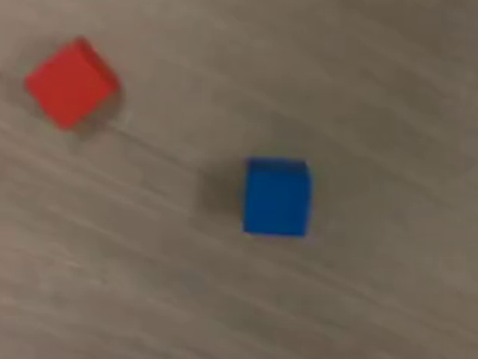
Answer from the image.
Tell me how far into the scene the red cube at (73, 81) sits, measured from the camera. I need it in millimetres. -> 341 millimetres from the camera.
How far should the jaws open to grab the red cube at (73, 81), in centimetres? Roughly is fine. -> About 3 centimetres across.
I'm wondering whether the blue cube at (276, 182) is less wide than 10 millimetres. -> No
